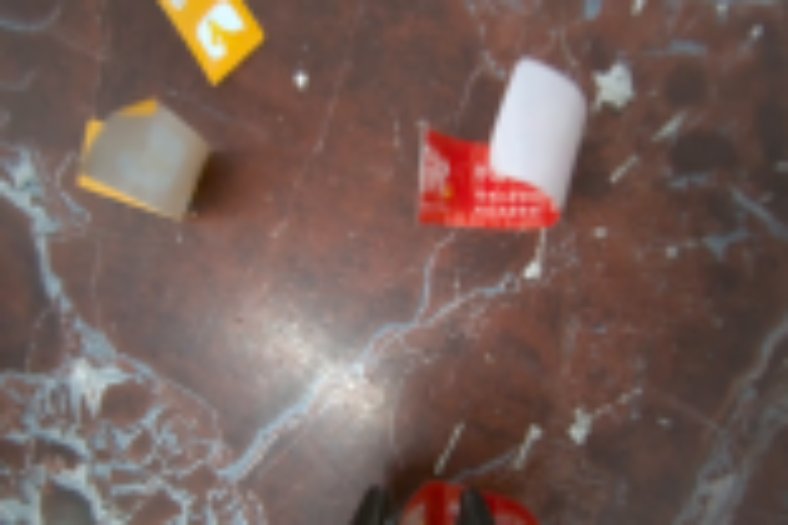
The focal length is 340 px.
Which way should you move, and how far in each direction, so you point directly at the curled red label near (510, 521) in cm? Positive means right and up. 2.4, -0.3
